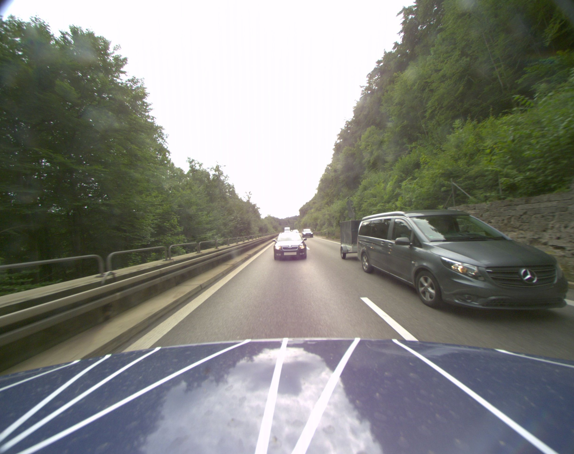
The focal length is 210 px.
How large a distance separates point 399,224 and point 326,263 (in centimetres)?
417

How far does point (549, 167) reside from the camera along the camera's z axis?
6.76 m

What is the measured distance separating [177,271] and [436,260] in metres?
6.69

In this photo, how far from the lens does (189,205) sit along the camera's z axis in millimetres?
22924

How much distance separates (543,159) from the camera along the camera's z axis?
6679mm

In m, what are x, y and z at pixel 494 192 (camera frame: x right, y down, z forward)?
(8.46, -1.40, 8.76)

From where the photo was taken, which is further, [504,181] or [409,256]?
[504,181]

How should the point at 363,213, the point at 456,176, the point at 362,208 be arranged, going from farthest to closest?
1. the point at 362,208
2. the point at 363,213
3. the point at 456,176

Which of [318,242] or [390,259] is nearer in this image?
[390,259]

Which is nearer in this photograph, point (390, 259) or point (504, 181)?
point (390, 259)

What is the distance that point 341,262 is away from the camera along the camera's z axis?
402 inches

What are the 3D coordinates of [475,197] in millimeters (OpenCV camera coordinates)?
(8637, -1346, 9814)

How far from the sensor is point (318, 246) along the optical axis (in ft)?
64.0

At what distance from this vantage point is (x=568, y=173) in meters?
6.24

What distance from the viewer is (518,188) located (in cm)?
849

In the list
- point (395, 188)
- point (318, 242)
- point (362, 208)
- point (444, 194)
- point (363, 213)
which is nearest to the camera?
point (444, 194)

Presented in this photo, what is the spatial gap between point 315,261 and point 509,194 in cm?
848

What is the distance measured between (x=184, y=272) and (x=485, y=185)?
40.1 ft

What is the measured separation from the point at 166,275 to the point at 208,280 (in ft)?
6.45

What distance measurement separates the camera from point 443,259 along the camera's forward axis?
5248mm

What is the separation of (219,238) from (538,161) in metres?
26.3

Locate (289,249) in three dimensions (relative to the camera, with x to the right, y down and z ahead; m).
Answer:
(0.11, 1.16, 10.78)

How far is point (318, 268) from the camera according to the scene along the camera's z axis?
9.11 metres
